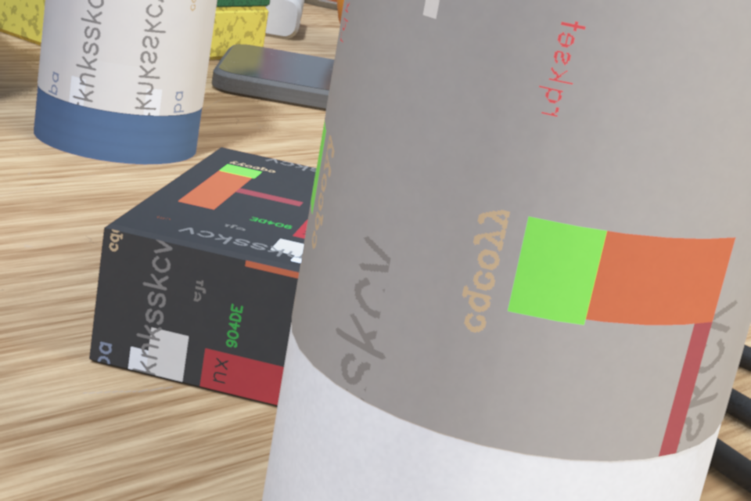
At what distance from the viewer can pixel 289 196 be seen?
275 mm

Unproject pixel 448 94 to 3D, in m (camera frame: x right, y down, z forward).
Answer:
(0.008, -0.017, 0.143)

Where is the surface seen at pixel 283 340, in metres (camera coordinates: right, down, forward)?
(-0.017, 0.016, 0.238)

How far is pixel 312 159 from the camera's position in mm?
419

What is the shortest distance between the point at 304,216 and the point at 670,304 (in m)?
0.126

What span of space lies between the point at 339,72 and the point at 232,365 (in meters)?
0.095

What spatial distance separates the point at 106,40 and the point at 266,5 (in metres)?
0.203

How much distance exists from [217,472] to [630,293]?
0.311ft

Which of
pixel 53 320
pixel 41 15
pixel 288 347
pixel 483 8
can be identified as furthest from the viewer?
pixel 41 15

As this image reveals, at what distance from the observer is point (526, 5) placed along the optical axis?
136 mm

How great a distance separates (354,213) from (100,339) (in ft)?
0.343

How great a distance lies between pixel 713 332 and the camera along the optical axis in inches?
6.04

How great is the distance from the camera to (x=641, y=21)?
13.5 centimetres

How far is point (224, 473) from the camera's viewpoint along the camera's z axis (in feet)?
0.707

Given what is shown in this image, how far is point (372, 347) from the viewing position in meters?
0.154

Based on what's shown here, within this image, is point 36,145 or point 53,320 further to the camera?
point 36,145

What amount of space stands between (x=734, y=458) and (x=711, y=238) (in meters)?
0.110

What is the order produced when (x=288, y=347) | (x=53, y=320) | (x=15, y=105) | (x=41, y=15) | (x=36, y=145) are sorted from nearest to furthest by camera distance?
1. (x=288, y=347)
2. (x=53, y=320)
3. (x=36, y=145)
4. (x=15, y=105)
5. (x=41, y=15)

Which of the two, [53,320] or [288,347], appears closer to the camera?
[288,347]

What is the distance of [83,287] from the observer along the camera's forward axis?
28.2 cm

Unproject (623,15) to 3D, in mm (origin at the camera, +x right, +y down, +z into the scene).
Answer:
(26, -24, 135)

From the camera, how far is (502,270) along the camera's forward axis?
0.474 ft

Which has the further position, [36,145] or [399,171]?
[36,145]
